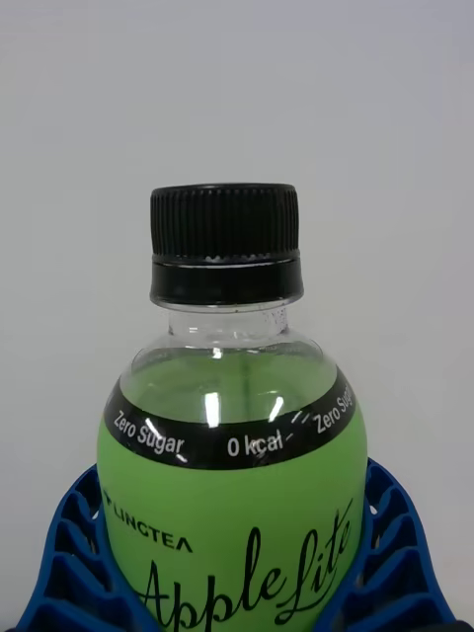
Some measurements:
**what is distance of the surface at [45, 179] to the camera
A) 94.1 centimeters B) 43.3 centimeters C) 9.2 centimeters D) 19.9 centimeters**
D) 19.9 centimeters

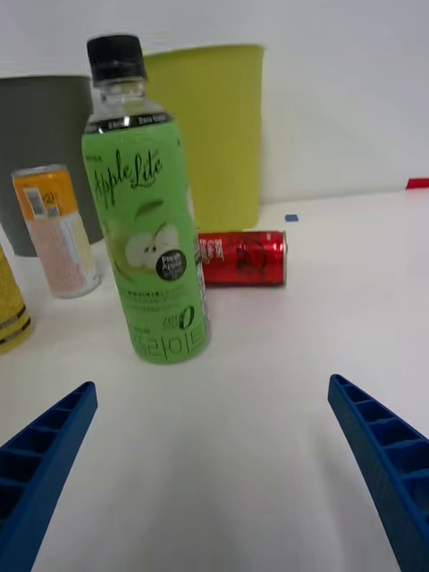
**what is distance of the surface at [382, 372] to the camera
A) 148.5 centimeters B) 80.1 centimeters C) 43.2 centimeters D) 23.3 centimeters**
D) 23.3 centimeters

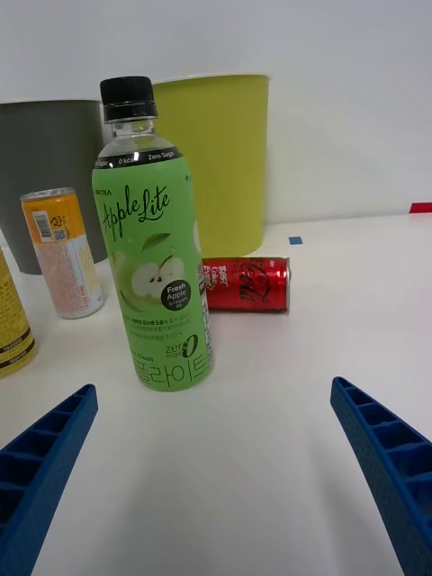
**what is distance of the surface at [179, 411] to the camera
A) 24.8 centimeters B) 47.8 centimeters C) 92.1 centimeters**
A) 24.8 centimeters

